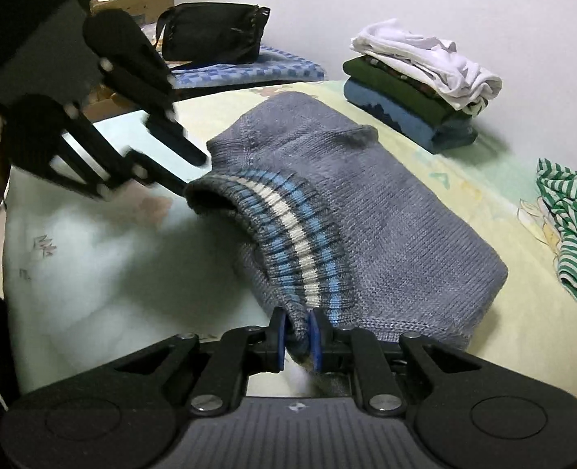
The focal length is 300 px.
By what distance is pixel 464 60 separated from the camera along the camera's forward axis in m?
0.360

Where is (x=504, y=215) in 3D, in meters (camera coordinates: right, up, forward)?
(0.292, 0.028, 0.337)

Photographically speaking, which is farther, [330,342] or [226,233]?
[226,233]

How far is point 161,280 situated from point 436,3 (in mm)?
727

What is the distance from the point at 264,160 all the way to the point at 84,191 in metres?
0.119

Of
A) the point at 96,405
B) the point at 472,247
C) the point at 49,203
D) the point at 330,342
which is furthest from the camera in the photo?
the point at 49,203

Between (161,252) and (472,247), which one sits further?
(161,252)

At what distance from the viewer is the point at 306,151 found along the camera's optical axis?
0.196 meters

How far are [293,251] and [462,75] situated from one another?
13.96 inches

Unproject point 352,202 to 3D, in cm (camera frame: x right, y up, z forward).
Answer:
(3.7, 1.9, 17.7)

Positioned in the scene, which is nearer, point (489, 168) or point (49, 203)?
point (49, 203)

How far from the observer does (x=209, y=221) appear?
0.252m

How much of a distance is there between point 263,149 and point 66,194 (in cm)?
21.8

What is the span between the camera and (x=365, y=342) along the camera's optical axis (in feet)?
0.282

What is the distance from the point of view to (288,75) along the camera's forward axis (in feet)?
2.198

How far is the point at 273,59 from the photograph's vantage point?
0.700 metres

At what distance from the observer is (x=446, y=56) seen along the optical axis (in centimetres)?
35.3

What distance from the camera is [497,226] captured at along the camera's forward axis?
316 mm

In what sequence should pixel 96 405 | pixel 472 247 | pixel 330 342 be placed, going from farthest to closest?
pixel 472 247 → pixel 330 342 → pixel 96 405

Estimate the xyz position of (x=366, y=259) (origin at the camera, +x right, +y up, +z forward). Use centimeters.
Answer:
(4.1, -1.3, 15.5)

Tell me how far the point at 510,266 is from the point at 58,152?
406mm

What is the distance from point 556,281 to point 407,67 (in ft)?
1.166

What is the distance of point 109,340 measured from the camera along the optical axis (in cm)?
16.6
